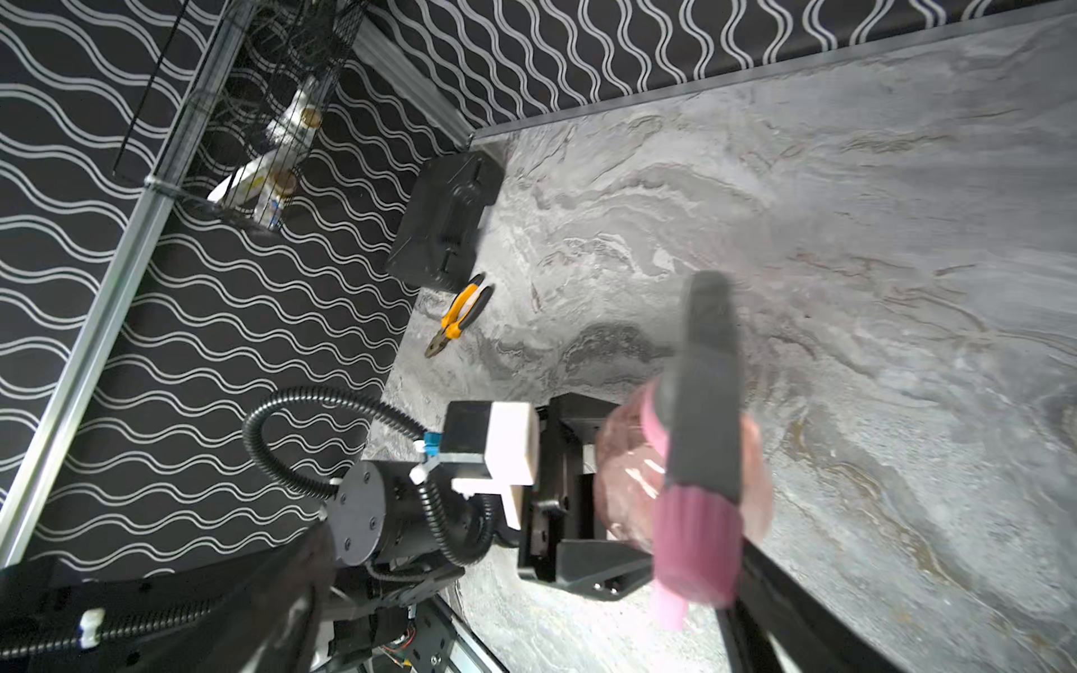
How much length does the black case at (458, 185) have (cm)? No need to be exact. Spell it out. twenty-four centimetres
What's the z-distance of the black case at (458, 185) from the camera (cm)? No need to be exact. Spell it out. sixty-six centimetres
